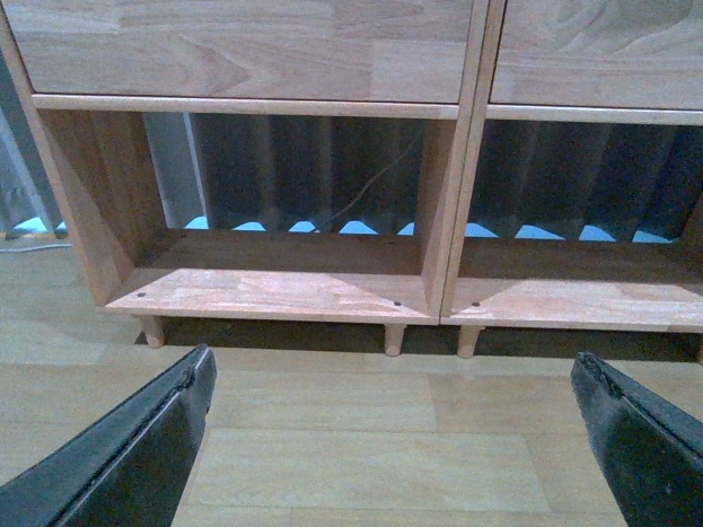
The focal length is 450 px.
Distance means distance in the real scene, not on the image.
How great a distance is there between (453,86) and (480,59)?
4.4 centimetres

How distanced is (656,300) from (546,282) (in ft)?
0.634

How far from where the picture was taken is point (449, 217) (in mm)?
663

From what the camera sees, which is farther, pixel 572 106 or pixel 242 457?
pixel 242 457

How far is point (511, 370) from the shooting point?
814mm

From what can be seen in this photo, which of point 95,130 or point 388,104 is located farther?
point 95,130

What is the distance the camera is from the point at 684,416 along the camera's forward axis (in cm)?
7.7

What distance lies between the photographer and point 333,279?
863mm

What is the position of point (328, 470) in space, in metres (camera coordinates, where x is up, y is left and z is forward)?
(-0.300, 0.033, 0.648)

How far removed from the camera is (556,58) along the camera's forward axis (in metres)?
0.531

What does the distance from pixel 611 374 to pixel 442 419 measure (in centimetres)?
68.7

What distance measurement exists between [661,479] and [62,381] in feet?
2.950

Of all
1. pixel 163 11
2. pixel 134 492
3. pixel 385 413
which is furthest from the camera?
pixel 385 413

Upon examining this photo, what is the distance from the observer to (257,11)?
1.675 feet

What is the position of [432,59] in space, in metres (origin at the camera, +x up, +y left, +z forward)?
(0.240, -0.095, 0.529)

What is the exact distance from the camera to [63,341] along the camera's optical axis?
2.758 feet

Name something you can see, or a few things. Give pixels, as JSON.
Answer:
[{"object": "thin cable", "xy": [365, 190]}]

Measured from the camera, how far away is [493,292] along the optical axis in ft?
2.703
